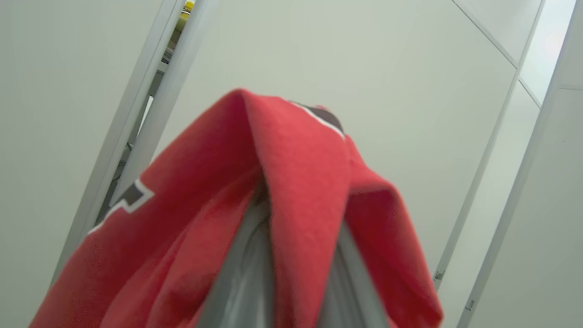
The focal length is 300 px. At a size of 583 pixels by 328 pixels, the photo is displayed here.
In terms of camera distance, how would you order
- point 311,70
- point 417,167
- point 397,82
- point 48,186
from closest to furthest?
point 48,186 → point 311,70 → point 397,82 → point 417,167

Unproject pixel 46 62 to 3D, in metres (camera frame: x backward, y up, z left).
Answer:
(-0.412, 0.143, 0.350)

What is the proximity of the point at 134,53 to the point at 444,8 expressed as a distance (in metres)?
0.782

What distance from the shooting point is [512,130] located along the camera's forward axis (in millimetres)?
1016

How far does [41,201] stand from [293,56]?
1.626 ft

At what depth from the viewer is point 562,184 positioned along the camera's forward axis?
85.1cm

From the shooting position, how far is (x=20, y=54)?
0.394 meters

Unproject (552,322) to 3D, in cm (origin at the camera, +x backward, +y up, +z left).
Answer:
(-82.1, -44.8, -73.3)

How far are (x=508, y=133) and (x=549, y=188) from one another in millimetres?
228

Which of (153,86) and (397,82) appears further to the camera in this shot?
(397,82)

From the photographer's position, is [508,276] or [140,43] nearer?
[140,43]

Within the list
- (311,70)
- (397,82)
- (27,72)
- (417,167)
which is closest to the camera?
(27,72)

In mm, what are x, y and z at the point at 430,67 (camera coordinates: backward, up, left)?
(-817, 271, -390)

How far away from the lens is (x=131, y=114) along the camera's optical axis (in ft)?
1.607

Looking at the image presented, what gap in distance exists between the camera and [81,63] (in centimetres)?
43.4

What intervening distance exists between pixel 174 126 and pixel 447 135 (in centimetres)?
82.3

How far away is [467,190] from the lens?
1102 millimetres

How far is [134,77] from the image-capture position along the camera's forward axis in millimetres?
476

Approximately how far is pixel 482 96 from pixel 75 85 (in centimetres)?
112.3

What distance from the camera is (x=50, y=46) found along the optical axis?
1.340ft

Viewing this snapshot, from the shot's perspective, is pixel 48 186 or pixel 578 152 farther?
pixel 578 152

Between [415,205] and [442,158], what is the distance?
7.11 inches

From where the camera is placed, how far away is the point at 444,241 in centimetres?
109.7
